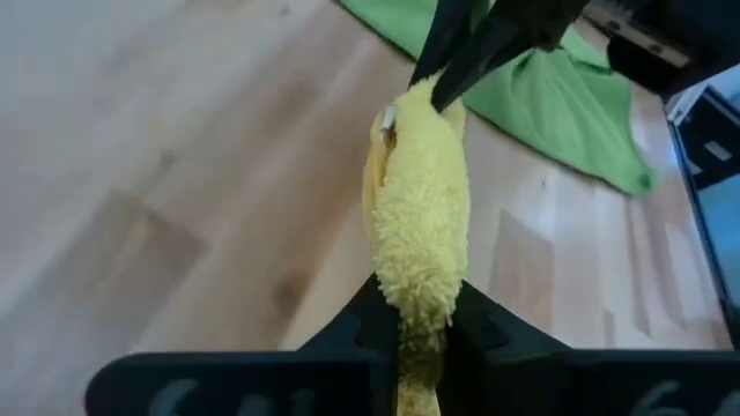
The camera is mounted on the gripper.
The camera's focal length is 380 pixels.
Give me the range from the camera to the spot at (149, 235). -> 0.141 m
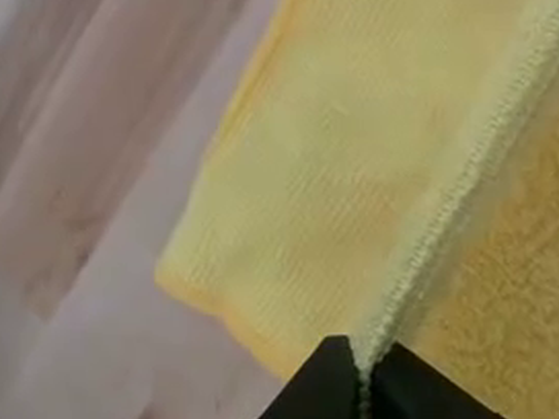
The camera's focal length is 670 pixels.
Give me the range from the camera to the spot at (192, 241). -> 0.186 m
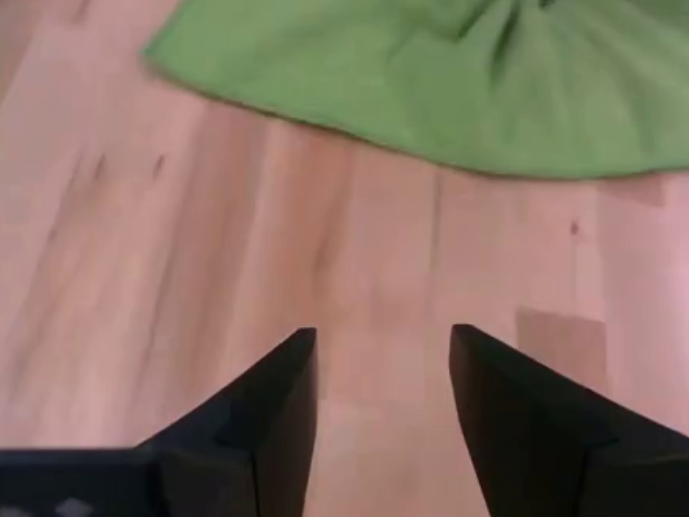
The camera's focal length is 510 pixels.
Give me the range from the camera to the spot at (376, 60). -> 0.289 m
